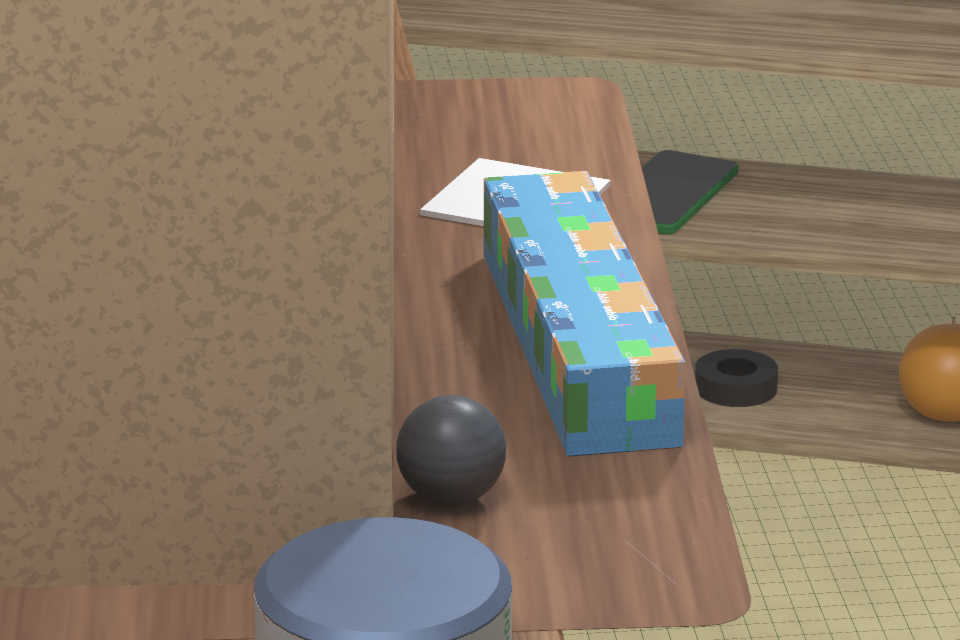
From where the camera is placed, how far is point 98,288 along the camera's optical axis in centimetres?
115.0

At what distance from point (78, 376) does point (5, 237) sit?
0.183ft

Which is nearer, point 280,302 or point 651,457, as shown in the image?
point 280,302

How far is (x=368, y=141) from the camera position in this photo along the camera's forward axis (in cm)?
113.0

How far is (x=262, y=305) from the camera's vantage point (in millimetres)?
1154

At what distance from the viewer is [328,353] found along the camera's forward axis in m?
1.163

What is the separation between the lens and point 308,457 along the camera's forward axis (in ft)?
3.868

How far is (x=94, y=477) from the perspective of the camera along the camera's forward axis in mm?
1181

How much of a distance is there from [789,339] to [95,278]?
1.711 metres

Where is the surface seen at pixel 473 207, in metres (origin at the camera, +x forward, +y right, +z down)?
(1.492, -0.003, -0.049)

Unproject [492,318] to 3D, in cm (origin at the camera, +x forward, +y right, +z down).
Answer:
(139.7, 0.5, -0.1)

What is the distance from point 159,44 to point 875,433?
158.5 cm

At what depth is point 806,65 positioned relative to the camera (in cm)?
249.6

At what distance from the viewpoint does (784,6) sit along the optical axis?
102.23 inches

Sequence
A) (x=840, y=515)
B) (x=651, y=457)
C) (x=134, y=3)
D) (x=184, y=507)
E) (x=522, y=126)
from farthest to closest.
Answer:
(x=840, y=515), (x=522, y=126), (x=651, y=457), (x=184, y=507), (x=134, y=3)

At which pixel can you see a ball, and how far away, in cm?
(451, 450), 122.8 cm

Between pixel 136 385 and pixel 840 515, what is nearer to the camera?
pixel 136 385

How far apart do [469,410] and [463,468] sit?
0.071 ft
